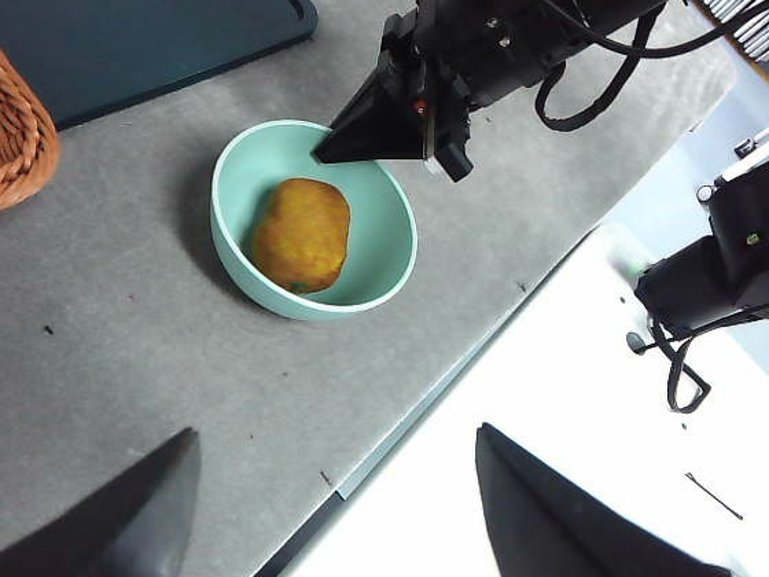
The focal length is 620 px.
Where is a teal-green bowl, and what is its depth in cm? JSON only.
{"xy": [269, 154], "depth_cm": 37.4}
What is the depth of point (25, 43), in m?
0.364
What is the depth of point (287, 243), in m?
0.334
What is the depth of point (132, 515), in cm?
8.9
